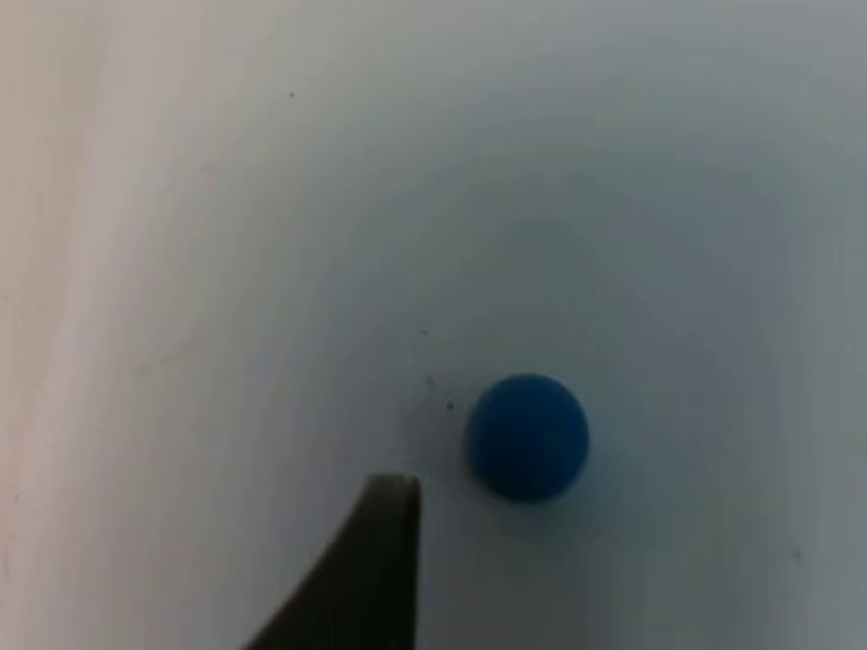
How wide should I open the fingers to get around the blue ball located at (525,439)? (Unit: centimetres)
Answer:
About 4.3 cm.
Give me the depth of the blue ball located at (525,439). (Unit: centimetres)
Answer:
Roughly 35.8 cm from the viewpoint.
